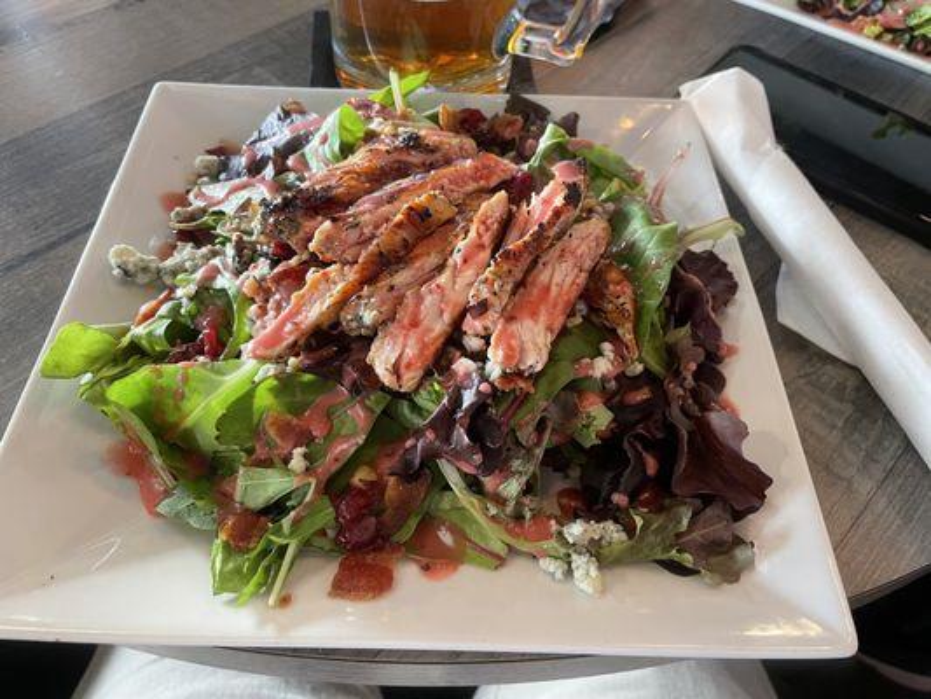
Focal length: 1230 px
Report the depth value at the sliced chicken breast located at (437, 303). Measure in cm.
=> 48.0 cm.
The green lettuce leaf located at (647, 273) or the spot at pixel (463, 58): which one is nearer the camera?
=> The green lettuce leaf located at (647, 273).
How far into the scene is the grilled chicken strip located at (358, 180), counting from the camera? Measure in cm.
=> 51.7 cm.
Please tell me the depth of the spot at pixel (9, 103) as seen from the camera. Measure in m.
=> 0.682 m.
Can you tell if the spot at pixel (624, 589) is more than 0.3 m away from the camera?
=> Yes.
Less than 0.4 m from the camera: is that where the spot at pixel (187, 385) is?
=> No.
